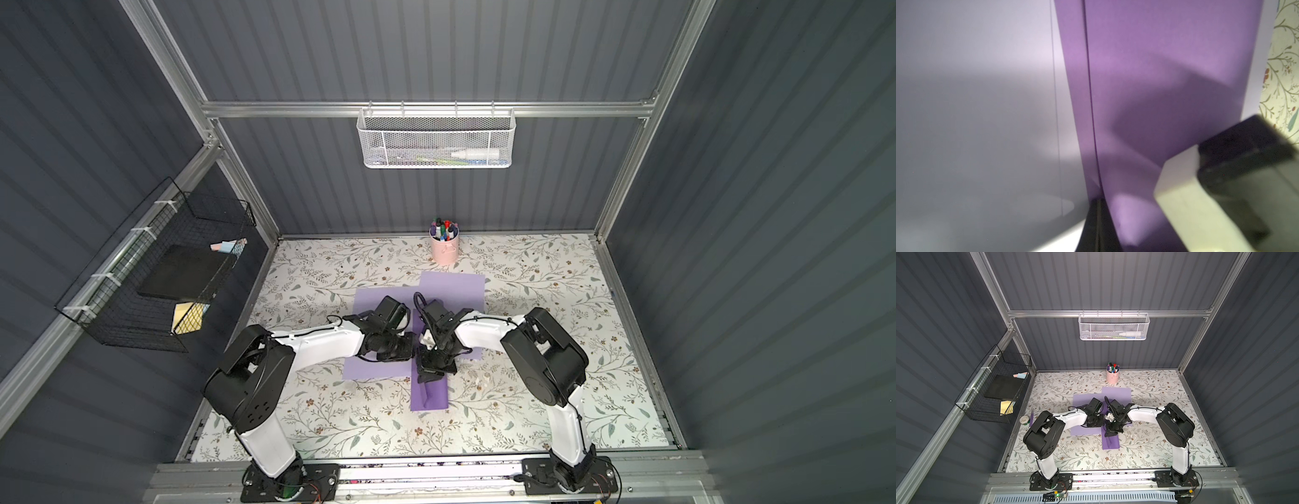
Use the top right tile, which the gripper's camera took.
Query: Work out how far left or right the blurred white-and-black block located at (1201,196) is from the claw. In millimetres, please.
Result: 38 right
